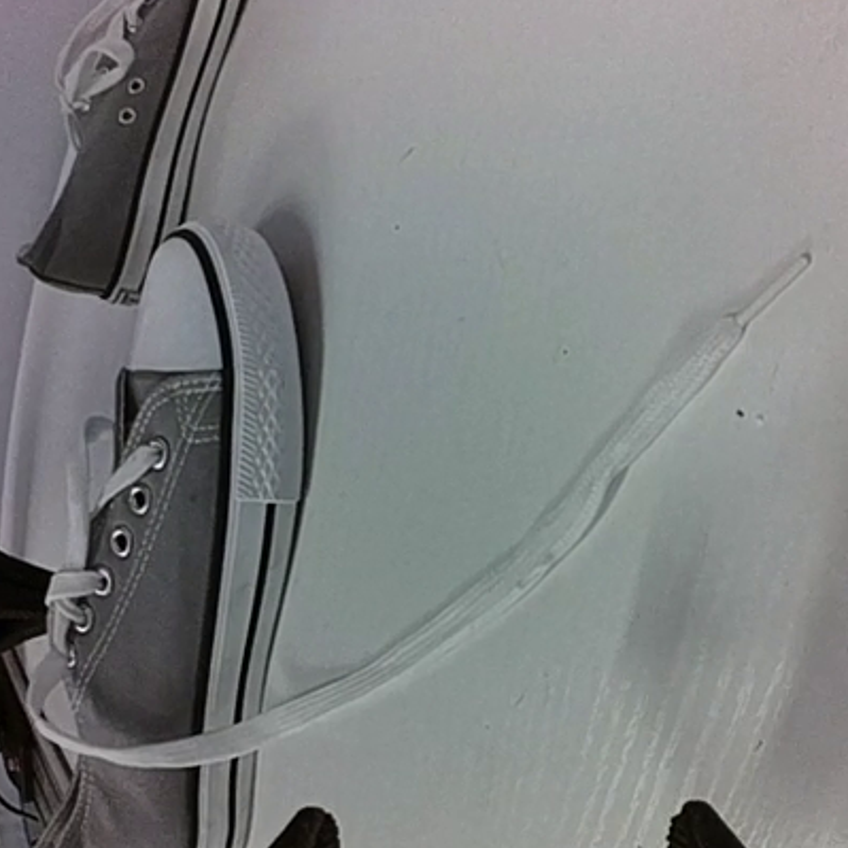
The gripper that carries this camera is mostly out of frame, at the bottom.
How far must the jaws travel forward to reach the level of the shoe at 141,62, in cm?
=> 29.4 centimeters
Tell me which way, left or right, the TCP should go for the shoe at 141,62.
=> left
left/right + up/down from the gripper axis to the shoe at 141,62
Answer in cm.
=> left: 18.3 centimeters / up: 13.6 centimeters
